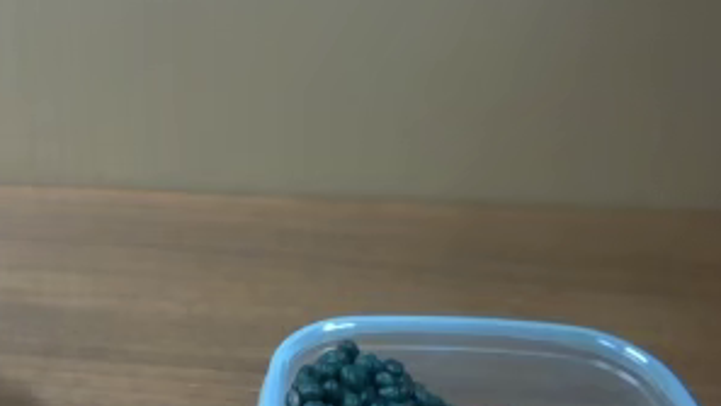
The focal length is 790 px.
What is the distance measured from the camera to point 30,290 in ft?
1.554

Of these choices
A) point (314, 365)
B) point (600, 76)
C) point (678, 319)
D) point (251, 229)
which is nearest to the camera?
point (314, 365)

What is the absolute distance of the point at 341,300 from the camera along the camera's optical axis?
492 millimetres

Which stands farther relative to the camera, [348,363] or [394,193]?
[394,193]

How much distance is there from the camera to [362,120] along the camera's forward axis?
2.019 feet

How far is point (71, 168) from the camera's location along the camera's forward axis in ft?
2.026

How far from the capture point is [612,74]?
61.2cm

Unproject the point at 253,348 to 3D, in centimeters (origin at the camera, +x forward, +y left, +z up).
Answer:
(43.8, 6.1, -8.2)

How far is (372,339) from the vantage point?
0.335 meters

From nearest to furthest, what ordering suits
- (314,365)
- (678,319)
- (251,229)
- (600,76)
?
(314,365), (678,319), (251,229), (600,76)

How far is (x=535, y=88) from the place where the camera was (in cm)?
61.3

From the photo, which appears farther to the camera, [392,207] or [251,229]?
[392,207]

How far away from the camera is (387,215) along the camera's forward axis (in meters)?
0.609

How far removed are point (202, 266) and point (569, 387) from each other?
0.857ft

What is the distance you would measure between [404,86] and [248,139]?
0.126 m

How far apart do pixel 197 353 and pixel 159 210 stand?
0.191 meters

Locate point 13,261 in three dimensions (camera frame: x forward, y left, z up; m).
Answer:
(0.503, 0.233, -0.039)

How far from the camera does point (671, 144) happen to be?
63.7 centimetres

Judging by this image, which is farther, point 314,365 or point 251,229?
point 251,229

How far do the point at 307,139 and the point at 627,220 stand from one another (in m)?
0.254

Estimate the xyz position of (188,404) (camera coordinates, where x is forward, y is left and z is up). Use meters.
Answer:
(0.389, 0.087, -0.102)

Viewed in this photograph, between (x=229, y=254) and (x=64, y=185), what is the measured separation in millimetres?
180

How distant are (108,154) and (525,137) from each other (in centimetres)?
32.8
